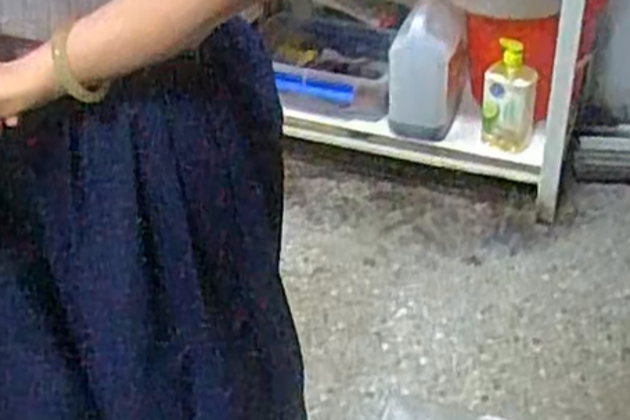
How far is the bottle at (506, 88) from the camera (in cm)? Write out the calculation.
Edges: (513, 38), (504, 151)
Real size: about 22.7 cm
Apparent size = sqrt((513 - 504)^2 + (151 - 38)^2) = 113 px
Focal length: about 910 px
Distance = focal length * real size / apparent size = 910 * 22.7 / 113 = 182.8 cm
